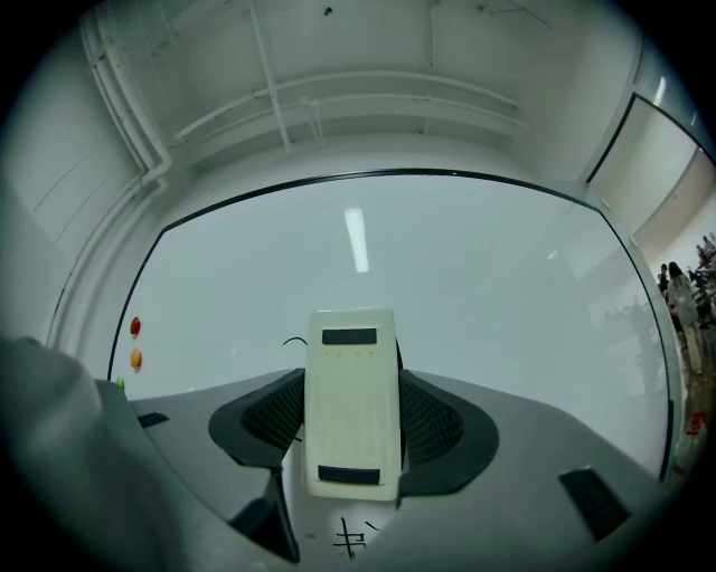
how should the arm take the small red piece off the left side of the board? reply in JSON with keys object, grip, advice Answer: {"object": "small red piece", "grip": "light pinch on its sides", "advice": "approach slowly, pull straight off the board and avoid scraping the surface"}
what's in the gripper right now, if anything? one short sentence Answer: The gripper is holding a pale, rectangular eraser-like block with dark strips near both ends.
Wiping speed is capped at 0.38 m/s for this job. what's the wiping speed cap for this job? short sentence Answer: The wiping speed cap is 0.38 m/s.
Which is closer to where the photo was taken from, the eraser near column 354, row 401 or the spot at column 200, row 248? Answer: the eraser near column 354, row 401
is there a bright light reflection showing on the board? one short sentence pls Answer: Yes, a bright elongated light reflection shows on the board.
